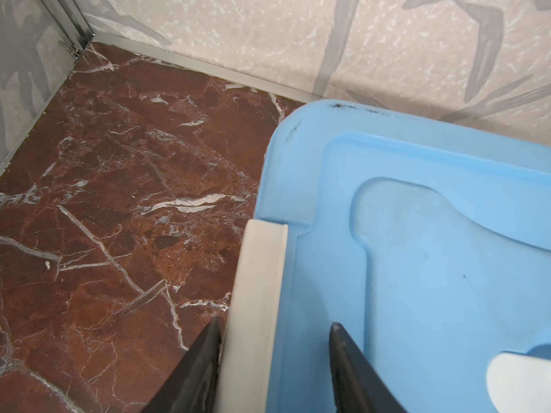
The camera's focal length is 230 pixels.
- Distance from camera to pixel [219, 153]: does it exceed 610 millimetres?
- No.
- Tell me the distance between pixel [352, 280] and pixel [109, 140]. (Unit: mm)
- 336 millimetres
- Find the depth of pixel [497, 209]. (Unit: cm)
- Close to 12.9 centimetres.
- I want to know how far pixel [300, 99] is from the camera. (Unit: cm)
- Around 36.4 centimetres.
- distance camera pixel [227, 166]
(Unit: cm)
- Looks like 30.7 centimetres.
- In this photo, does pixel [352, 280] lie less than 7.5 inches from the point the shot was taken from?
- Yes.
